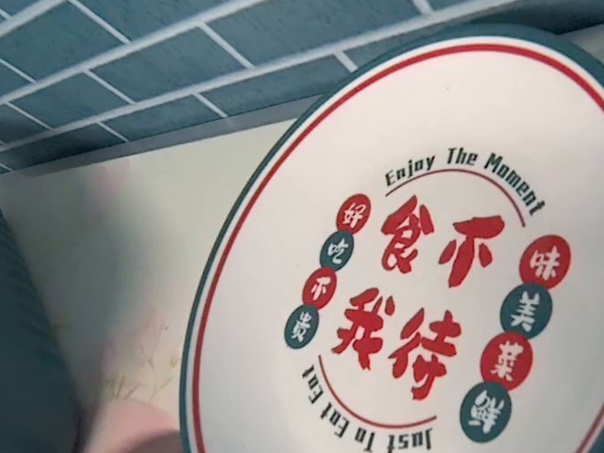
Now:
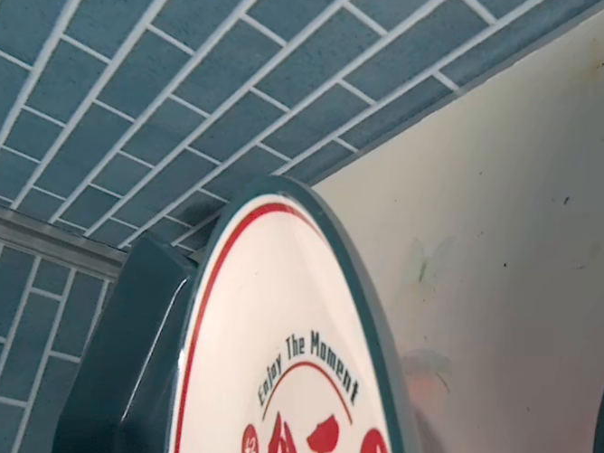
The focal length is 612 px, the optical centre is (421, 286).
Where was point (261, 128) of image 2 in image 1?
[91, 54]
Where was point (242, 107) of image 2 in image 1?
[60, 19]
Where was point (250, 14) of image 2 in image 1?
out of view
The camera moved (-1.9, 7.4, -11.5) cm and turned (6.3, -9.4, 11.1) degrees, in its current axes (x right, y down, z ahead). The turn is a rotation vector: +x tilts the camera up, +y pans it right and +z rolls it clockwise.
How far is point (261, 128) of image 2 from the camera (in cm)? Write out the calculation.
Same point in image 1: (91, 54)
Lens distortion: small, but non-square pixels can throw off triangulation
Depth by eye ≈ 54.0 cm
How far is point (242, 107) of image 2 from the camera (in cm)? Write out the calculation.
Same point in image 1: (60, 19)
Lens distortion: small, but non-square pixels can throw off triangulation
Depth by eye ≈ 51.4 cm
